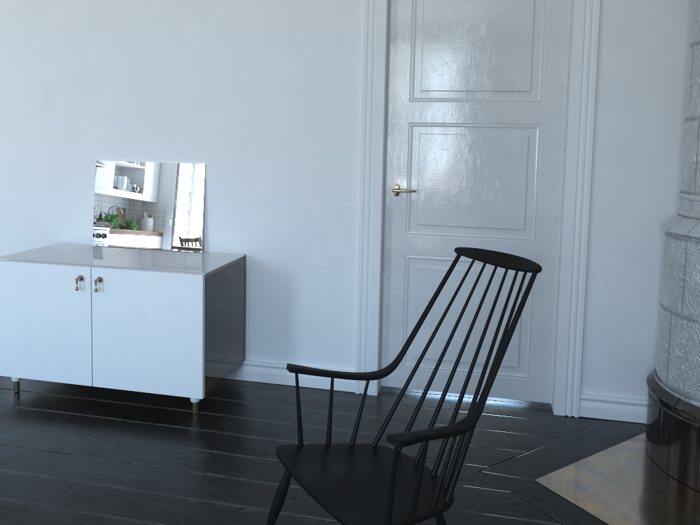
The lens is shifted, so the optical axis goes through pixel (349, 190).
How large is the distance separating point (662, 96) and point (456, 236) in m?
1.22

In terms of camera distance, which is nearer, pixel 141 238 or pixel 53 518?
pixel 53 518

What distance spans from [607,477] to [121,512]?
1942mm

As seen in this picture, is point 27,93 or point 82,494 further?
point 27,93

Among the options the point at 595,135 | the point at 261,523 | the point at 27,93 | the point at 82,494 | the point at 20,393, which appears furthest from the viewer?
the point at 27,93

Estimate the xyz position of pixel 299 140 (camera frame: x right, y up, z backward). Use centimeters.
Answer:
(-28, 28, -331)

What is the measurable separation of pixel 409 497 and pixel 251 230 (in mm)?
1931

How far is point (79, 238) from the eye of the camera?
11.9 ft

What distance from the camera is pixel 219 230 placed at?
345 centimetres

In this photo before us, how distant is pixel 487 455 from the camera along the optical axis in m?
2.68

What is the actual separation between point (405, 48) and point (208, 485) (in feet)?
7.43

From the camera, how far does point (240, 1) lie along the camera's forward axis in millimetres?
3323

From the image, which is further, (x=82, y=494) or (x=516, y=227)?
(x=516, y=227)

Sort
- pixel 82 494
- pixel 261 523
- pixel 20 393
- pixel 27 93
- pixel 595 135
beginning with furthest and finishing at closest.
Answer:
pixel 27 93, pixel 20 393, pixel 595 135, pixel 82 494, pixel 261 523

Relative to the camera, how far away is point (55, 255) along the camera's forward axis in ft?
17.6

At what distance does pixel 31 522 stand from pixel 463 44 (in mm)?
2789

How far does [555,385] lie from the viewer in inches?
122

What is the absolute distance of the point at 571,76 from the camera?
9.74ft

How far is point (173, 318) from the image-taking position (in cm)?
292

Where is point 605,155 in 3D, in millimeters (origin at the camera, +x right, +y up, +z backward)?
(1267, 175, -2988)

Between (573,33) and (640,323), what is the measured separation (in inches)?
58.4

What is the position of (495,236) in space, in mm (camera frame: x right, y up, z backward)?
(768, -244, -3181)

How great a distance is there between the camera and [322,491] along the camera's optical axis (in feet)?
5.56
